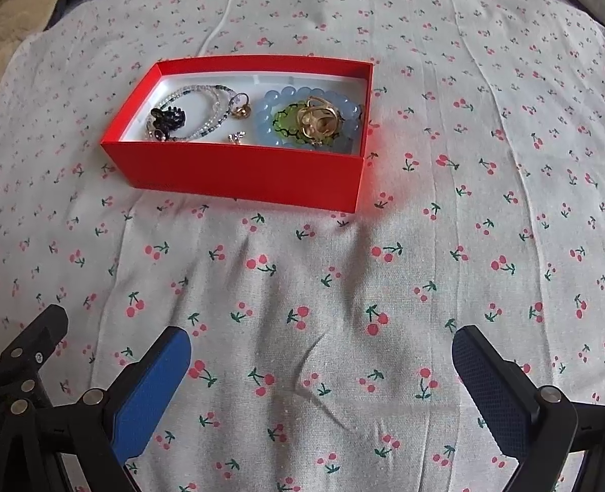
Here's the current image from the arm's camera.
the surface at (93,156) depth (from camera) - 0.236m
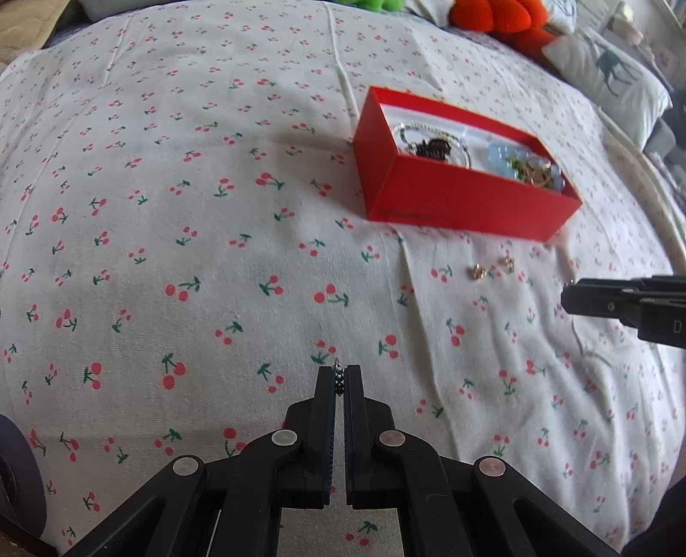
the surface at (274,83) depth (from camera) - 0.260m
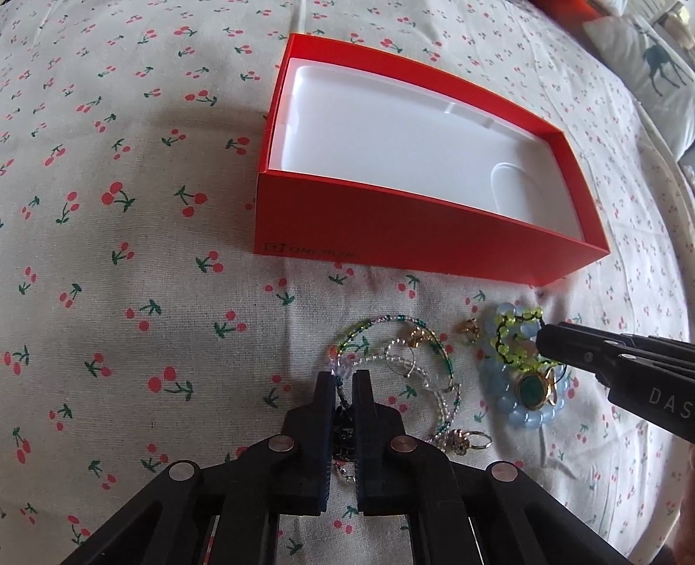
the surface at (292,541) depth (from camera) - 0.101m
